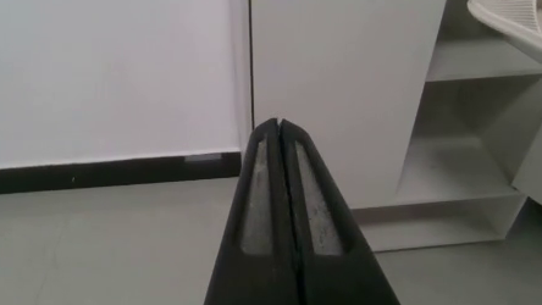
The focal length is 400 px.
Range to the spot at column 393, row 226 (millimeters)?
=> 711 millimeters
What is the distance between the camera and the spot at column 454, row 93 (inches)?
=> 30.0 inches
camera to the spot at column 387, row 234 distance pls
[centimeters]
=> 70.1 centimeters
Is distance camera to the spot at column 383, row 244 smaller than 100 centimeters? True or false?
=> true
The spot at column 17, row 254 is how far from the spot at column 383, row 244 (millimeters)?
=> 623 millimeters
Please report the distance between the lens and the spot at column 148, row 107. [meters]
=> 0.688 meters
